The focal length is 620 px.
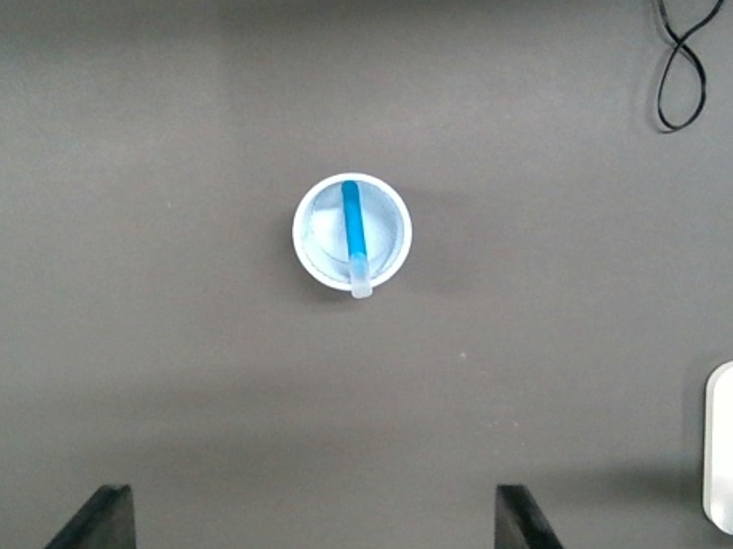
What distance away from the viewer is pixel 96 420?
0.605 metres

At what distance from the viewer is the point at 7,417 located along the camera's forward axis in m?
0.606

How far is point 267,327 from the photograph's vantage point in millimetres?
589

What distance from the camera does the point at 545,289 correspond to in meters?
0.581

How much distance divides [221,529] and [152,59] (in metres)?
0.463

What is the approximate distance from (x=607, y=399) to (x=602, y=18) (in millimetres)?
347

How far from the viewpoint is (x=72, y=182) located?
573 millimetres

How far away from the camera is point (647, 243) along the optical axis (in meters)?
0.574

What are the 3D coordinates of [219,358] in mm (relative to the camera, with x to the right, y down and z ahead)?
(-143, 82, 594)

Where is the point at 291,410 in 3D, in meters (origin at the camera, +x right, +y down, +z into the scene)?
(-0.074, 0.134, 0.601)

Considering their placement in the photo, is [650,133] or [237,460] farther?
[237,460]

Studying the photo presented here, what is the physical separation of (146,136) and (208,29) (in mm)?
112

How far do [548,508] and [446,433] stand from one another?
0.420 feet

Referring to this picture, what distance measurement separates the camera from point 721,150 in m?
0.562

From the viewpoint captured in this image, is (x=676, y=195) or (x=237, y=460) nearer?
(x=676, y=195)

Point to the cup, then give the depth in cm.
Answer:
[307,244], 51.7 cm

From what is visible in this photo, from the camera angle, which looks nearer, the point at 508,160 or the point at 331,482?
the point at 508,160

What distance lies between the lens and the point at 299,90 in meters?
0.560

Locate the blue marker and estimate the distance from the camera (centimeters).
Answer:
[352, 230], 50.4 centimeters
